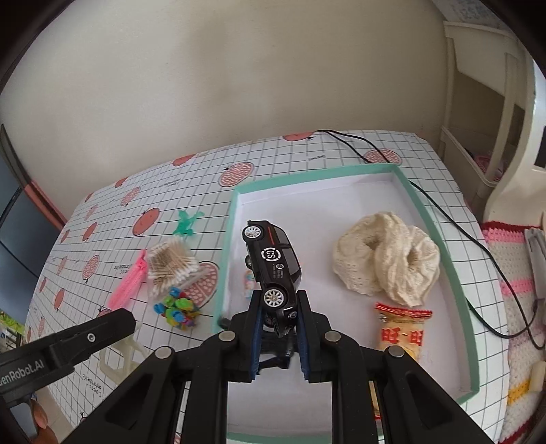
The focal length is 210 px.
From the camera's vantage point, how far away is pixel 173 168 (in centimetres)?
45.6

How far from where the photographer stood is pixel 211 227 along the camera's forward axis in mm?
292

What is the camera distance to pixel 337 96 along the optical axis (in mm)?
366

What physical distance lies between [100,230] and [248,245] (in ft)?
1.715

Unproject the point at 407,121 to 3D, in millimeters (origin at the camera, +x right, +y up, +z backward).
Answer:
(307, 279, -363)

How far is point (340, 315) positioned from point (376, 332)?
39 millimetres

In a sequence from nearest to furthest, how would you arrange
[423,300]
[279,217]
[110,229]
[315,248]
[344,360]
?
[344,360] < [423,300] < [315,248] < [279,217] < [110,229]

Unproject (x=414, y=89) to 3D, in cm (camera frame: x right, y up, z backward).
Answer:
(30.0, 32.9, -29.3)

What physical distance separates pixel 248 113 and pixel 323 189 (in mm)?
305

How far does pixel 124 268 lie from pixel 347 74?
0.570 m

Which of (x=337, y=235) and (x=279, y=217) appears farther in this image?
(x=279, y=217)

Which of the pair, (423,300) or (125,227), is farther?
(125,227)

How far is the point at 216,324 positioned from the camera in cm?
17.4

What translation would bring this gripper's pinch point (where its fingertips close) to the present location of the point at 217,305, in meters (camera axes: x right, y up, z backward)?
(-0.056, -0.024, -0.054)

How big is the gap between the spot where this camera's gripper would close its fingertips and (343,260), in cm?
8.1

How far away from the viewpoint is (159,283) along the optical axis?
220 millimetres

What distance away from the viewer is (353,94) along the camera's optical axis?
35.3cm

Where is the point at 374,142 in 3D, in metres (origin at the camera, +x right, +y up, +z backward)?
(0.184, 0.183, -0.332)

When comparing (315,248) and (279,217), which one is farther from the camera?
(279,217)

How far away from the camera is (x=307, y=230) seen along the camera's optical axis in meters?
0.247

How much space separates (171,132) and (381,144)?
529 millimetres

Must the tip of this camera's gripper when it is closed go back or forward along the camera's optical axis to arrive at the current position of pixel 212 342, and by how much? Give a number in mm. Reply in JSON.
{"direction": "back", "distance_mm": 56}

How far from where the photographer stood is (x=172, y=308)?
186mm

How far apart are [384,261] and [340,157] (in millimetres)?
234

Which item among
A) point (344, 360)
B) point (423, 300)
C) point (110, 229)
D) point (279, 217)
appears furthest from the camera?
point (110, 229)

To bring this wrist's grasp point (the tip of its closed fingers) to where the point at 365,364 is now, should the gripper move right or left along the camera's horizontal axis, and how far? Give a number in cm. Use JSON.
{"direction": "right", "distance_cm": 3.0}

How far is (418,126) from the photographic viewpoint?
362 mm
